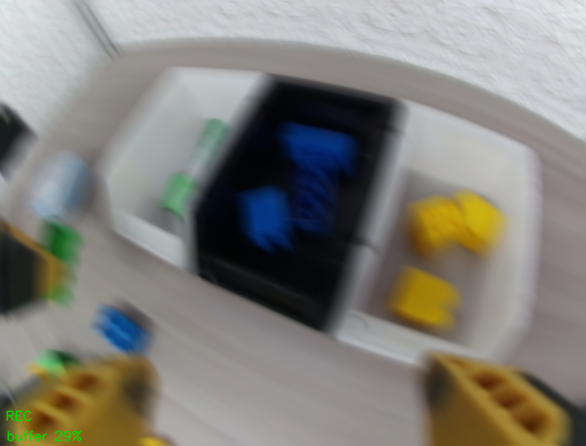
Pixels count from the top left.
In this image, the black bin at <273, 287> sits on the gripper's left.
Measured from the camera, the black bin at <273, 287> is 8.3 in away.
